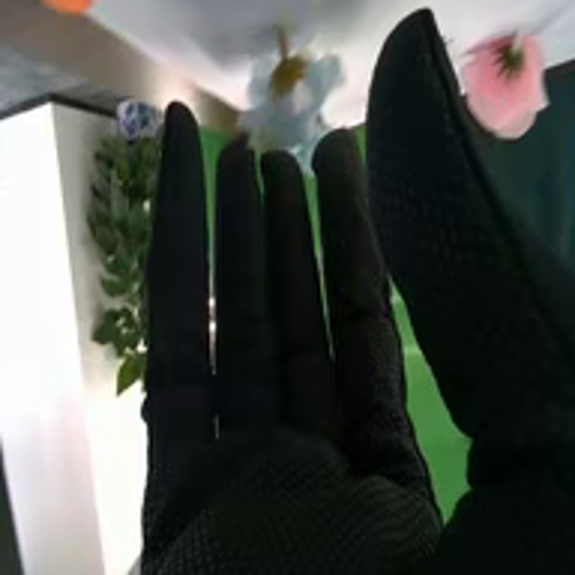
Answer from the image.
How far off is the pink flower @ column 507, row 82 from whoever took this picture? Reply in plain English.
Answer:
Somewhere near 21 centimetres.
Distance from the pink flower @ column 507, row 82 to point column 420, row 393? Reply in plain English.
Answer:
~124 centimetres
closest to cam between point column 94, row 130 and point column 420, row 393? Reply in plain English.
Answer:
Going with point column 420, row 393.
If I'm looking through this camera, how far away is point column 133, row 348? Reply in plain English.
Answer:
Somewhere near 267 centimetres.
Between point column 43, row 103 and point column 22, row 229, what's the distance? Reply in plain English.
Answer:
Roughly 49 centimetres.
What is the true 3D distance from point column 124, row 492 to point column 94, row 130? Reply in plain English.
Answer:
roughly 157 centimetres
